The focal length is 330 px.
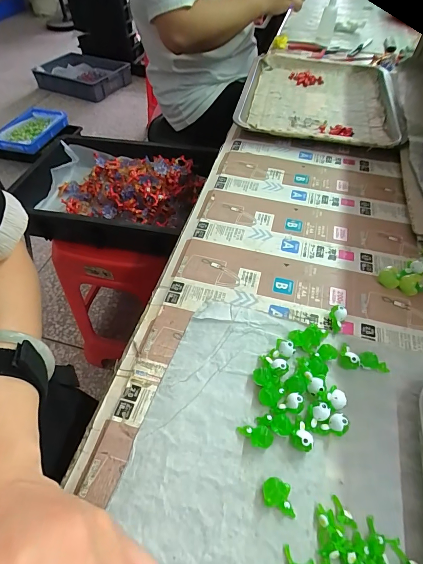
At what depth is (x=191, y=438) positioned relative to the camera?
251 mm

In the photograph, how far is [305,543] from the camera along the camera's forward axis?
0.214 m

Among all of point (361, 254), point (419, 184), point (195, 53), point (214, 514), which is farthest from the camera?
point (195, 53)

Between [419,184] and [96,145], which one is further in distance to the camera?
[96,145]

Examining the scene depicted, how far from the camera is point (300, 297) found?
334 mm

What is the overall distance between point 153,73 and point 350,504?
1106 mm

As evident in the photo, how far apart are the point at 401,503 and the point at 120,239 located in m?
0.640

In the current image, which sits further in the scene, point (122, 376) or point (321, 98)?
point (321, 98)

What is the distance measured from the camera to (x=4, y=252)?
248mm

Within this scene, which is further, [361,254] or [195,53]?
[195,53]

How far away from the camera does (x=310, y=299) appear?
33.4cm

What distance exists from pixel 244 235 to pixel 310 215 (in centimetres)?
9.3

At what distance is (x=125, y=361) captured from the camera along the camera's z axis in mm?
296

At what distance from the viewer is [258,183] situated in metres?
0.447

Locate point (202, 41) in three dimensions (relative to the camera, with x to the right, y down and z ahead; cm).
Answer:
(-2.1, -54.5, 74.6)

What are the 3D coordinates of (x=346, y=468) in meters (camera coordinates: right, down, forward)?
(0.099, 0.136, 0.240)

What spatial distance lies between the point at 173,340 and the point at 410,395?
20.5 cm

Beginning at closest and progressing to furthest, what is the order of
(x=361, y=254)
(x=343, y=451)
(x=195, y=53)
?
(x=343, y=451) → (x=361, y=254) → (x=195, y=53)

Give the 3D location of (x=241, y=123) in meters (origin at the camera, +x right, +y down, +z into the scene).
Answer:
(0.046, -0.244, 0.507)

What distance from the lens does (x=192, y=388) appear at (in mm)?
275

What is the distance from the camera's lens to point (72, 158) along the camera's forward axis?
892 millimetres

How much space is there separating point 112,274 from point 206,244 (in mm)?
428

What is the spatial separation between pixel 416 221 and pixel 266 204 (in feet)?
0.577
